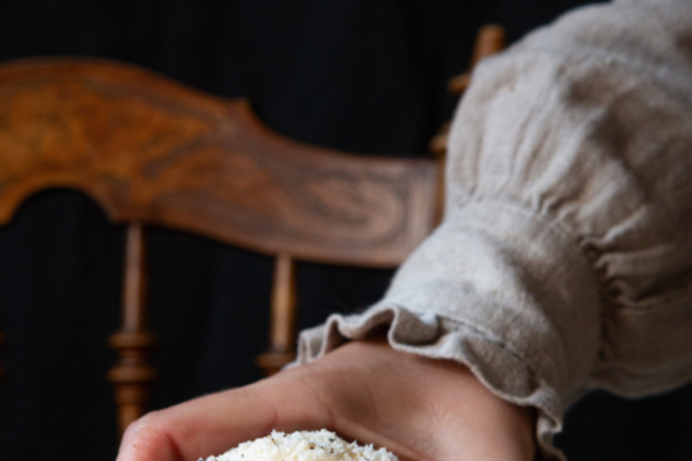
### Please tell me whether the ruffled cuff or the point at (95, 48) is farther from the camera.
The point at (95, 48).

### Measured from the camera, is the point at (659, 90) farther than the point at (369, 428)? Answer yes or no.
Yes.

### Please tell me the depth of the point at (674, 205) as seen from the camera.
About 48.5 cm.

### What is the distance between the ruffled cuff at (493, 312) and the point at (95, 48), measured point to point?
About 47.5 cm.

